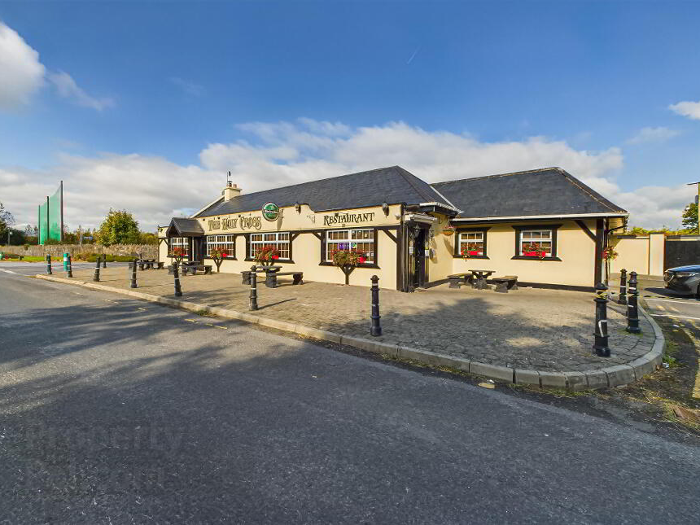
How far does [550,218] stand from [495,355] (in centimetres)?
1047

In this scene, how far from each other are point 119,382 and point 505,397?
4700mm

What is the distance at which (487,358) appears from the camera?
185 inches

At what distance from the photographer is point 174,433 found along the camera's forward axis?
284 centimetres

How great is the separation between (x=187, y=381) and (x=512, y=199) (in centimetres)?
1509

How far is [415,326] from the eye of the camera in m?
6.57

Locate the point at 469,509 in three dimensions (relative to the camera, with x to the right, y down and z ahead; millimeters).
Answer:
(771, 1594, 2047)

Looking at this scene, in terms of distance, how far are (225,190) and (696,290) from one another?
83.9 feet

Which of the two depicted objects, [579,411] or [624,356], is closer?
[579,411]

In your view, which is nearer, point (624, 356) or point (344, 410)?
point (344, 410)

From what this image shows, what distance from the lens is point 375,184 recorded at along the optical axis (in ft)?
50.2

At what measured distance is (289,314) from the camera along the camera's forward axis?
25.3 feet

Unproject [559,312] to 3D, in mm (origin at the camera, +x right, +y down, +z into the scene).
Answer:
(5375, 1291, 8116)

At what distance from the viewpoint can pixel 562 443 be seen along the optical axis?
2.84 meters

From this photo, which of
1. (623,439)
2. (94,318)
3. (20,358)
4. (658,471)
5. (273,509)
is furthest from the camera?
(94,318)

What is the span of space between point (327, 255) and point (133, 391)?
443 inches

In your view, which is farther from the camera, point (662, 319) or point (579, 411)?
point (662, 319)

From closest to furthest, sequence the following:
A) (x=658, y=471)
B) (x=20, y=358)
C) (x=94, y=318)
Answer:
(x=658, y=471), (x=20, y=358), (x=94, y=318)

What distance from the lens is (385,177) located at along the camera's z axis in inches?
611

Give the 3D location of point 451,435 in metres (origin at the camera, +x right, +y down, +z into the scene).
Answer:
(0.94, 1.59, 2.93)

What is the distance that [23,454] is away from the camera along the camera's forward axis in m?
2.51

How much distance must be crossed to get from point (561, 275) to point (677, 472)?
1239cm

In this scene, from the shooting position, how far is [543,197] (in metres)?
14.0
